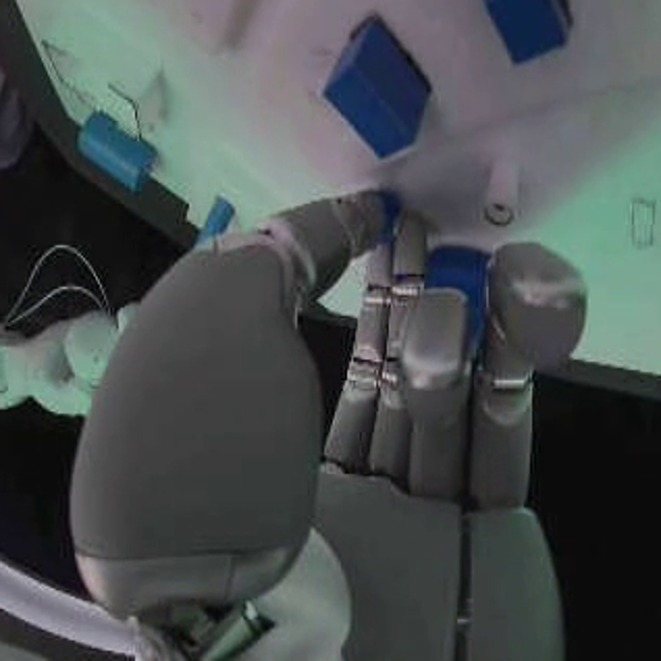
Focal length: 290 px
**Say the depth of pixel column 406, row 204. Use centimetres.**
around 12.3 centimetres

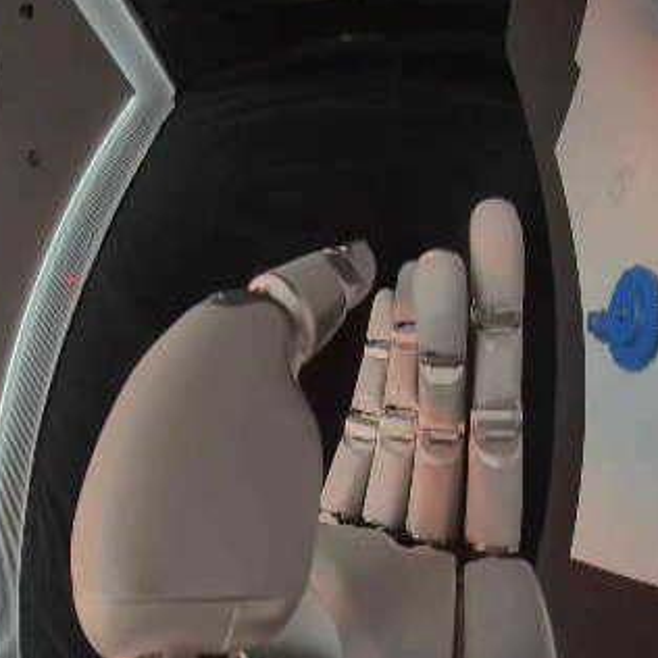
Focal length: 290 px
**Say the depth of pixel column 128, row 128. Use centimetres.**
around 151.5 centimetres

